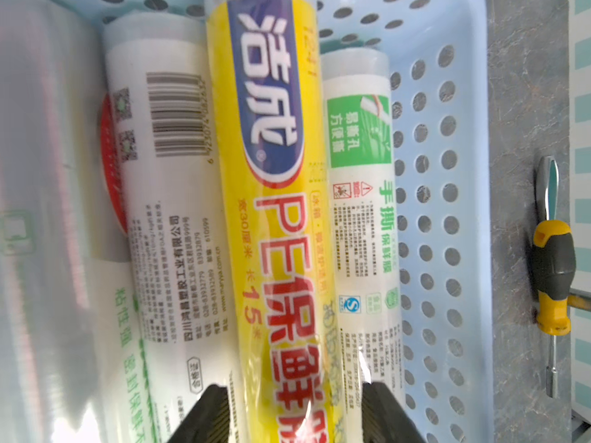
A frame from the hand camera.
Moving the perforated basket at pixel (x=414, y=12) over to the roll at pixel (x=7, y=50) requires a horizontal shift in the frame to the left.
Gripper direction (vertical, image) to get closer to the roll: up.
